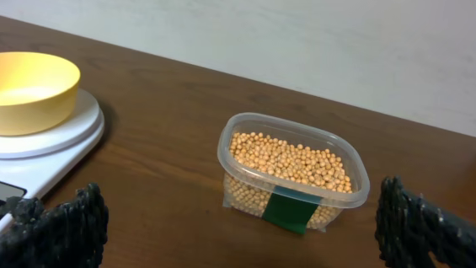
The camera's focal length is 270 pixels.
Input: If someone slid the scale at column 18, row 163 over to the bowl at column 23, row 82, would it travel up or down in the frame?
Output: Up.
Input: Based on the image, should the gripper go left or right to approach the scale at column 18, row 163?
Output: Left.
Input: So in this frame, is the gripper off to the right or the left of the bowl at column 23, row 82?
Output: Right.
